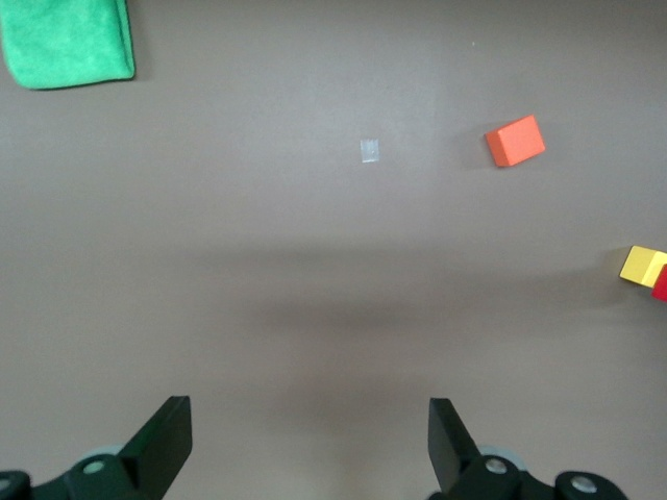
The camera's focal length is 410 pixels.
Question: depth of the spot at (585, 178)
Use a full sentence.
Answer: The camera sees the spot at (585, 178) at a depth of 570 mm.

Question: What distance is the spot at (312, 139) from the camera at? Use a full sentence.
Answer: From where the picture was taken, the spot at (312, 139) is about 564 mm away.

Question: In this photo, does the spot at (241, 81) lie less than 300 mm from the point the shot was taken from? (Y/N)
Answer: N

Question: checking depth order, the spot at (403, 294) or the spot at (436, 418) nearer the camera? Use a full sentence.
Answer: Between the spot at (403, 294) and the spot at (436, 418), the lens is nearest to the spot at (436, 418).

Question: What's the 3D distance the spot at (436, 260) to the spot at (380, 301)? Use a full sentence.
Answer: The distance from the spot at (436, 260) to the spot at (380, 301) is 101 mm.

